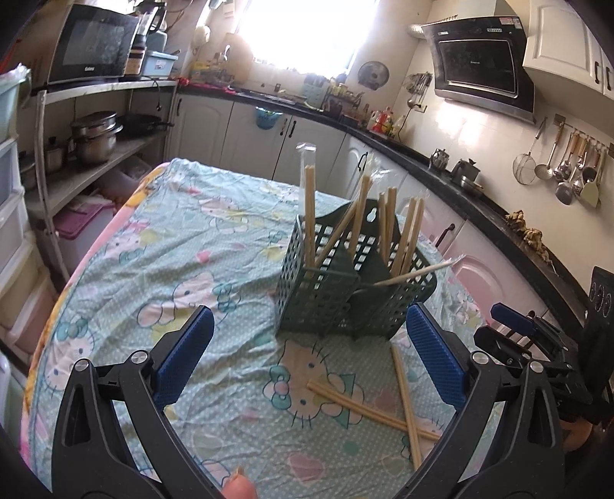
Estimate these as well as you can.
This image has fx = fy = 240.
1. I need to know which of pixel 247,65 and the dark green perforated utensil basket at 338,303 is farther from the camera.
Pixel 247,65.
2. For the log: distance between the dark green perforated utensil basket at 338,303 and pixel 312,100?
207.0 cm.
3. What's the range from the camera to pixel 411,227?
29.8 cm.
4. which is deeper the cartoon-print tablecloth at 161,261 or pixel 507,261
Pixel 507,261.
